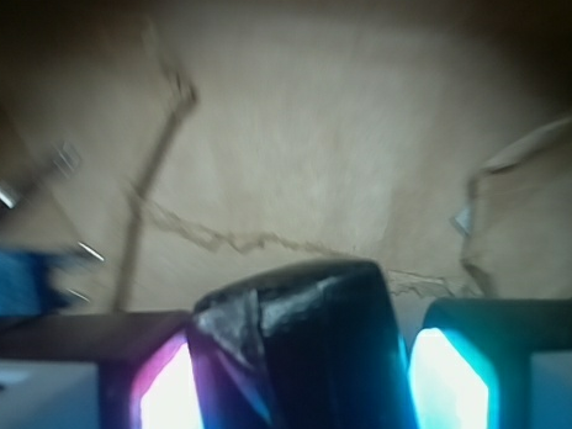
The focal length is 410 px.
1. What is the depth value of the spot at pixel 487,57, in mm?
122
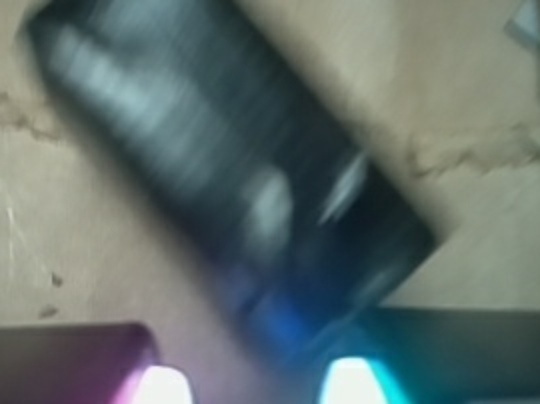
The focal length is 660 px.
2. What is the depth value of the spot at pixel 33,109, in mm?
102
